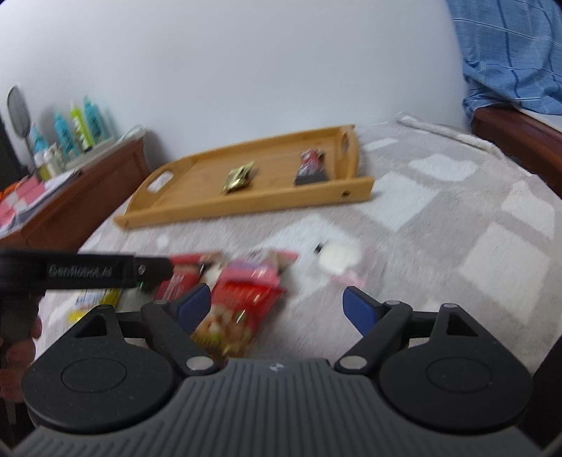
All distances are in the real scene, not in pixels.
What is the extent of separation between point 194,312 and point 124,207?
0.525 metres

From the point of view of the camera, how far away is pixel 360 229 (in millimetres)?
245

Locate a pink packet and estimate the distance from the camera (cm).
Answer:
[260,273], 18.9 cm

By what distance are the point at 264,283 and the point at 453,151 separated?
37.9 centimetres

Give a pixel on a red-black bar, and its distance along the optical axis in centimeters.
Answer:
[310,166], 30.6 centimeters

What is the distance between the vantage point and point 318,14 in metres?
0.488

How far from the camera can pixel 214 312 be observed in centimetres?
16.7

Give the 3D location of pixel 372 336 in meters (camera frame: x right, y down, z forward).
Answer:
(0.027, 0.032, 0.070)

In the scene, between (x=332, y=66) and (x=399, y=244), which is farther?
(x=332, y=66)

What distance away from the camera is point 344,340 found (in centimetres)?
16.4

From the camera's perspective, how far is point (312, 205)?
0.293 metres

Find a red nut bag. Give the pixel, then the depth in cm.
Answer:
(239, 309), 17.0 cm

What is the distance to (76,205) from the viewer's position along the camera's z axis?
1.521ft

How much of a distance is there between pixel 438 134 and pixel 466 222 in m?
0.320

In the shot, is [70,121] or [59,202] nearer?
[59,202]

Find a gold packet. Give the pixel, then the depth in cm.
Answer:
[239, 175], 37.1 cm

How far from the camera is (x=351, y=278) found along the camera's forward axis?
0.191m

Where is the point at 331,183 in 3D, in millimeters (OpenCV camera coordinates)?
(53, -47, 269)

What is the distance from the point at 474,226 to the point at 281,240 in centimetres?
19.7

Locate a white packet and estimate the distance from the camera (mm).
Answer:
[339, 260], 199 mm

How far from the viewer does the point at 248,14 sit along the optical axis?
50.7cm

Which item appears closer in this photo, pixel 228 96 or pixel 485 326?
pixel 485 326

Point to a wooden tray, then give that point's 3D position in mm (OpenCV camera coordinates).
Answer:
(195, 203), at (-106, -31, 315)
